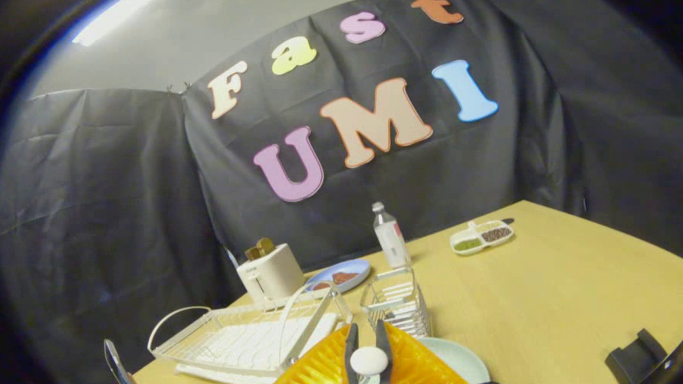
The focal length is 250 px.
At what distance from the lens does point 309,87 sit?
3.222ft

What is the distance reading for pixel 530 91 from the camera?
676 millimetres

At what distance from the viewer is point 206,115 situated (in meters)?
1.162

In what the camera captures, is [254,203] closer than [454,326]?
No

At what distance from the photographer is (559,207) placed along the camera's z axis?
0.635 metres

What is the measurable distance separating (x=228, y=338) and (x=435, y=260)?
0.570 m

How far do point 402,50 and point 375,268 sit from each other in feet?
3.132

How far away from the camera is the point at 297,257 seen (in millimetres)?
1075

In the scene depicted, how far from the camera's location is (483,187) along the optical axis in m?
0.772

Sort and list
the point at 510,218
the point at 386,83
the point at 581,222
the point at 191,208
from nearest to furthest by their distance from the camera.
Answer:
the point at 581,222, the point at 510,218, the point at 386,83, the point at 191,208

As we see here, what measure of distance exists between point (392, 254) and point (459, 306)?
26.7cm

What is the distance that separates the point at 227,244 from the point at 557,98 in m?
1.623

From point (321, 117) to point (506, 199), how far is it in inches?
30.50

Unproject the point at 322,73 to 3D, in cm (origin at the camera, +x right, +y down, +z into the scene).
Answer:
(-9.6, -58.5, 96.2)

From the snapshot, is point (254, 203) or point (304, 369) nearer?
point (304, 369)

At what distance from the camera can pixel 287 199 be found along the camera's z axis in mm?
1056

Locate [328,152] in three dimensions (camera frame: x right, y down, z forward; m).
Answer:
(-0.053, -0.181, 0.979)

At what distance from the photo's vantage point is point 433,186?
33.77 inches

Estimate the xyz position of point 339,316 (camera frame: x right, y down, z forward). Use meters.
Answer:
(-0.011, 0.283, 0.443)

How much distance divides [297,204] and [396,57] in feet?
2.676

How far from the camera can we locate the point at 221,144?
1148 mm

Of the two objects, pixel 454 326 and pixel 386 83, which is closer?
pixel 454 326

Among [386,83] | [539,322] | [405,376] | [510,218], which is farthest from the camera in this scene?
[386,83]
